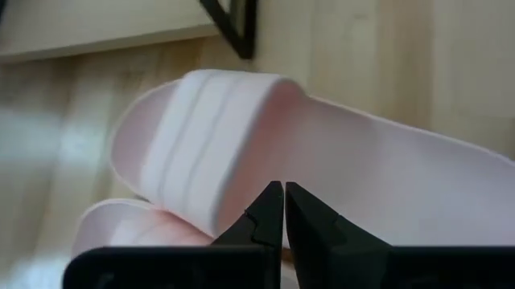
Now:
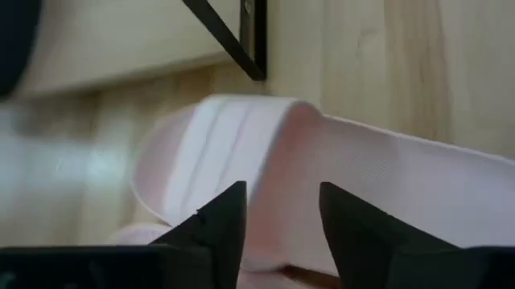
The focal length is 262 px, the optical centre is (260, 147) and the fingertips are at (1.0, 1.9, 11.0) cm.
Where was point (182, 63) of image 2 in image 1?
[167, 34]
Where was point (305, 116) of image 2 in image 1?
[289, 94]
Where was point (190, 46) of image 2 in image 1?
[177, 17]
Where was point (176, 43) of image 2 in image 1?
[162, 12]
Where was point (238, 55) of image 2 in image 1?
[226, 29]
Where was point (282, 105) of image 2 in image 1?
[266, 82]
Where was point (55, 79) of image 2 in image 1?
[29, 43]
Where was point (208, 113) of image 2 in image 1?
[190, 88]
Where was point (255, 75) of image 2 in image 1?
[243, 51]
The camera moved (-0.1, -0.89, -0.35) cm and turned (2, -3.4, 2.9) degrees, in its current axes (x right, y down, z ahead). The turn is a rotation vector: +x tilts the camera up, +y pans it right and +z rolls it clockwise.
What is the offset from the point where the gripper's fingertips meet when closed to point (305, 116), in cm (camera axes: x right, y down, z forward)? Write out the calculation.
Same point in image 1: (289, 94)
Lens distortion: small
Corrected for the turn = (289, 94) rotated by (-2, 3.4, -2.9) degrees = (302, 101)
Parallax in y = 101 - 116 = -15 px
Pixels from centre = 101 - 147 = -46 px
Depth = (focal length * move down - pixels from centre * move ahead) / parallax = (262 * (-0.89) - (-46) * (-0.35)) / (-15) = (-233.18 - 16.1) / (-15) = -249.28 / (-15) = 16.6 cm
Right of the camera = (x - centre x) * depth / focal length = (305 - 260) * 16.6 / 262 = 2.9 cm
Down from the camera = (y - centre y) * depth / focal length = (116 - 147) * 16.6 / 262 = -2.0 cm
Offset = (right, down, depth) - fingertips = (2.9, -2.0, 16.6) - (1.0, 1.9, 11.0) = (1.9, -3.9, 5.6) cm
Between the fingers? no
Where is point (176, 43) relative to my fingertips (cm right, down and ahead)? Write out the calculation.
Same point in image 1: (162, 12)
Lens distortion: small, but the point shifts too little to triangulate reliably
Depth ~ 20.6 cm
Right of the camera = (x - centre x) * depth / focal length = (176 - 260) * 20.6 / 262 = -6.6 cm
Down from the camera = (y - centre y) * depth / focal length = (43 - 147) * 20.6 / 262 = -8.2 cm
Offset = (right, down, depth) - fingertips = (-6.6, -8.2, 20.6) - (1.0, 1.9, 11.0) = (-7.6, -10.1, 9.6) cm
Between the fingers? no
